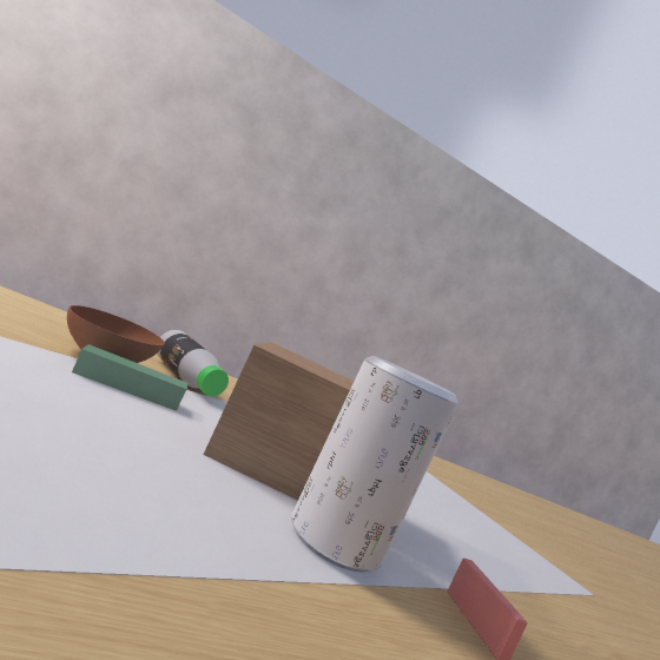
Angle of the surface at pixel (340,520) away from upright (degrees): 0°
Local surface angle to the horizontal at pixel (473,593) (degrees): 90°
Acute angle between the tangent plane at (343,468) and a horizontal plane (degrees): 90°
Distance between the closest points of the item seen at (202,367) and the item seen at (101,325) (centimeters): 2.8 cm
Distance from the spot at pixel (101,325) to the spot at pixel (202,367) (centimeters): 11.4 cm
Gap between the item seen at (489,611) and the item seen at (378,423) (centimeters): 5.0 cm
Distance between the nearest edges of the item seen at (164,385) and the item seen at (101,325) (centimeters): 0.9 cm
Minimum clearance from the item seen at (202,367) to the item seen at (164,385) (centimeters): 4.1 cm
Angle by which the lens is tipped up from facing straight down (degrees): 89°
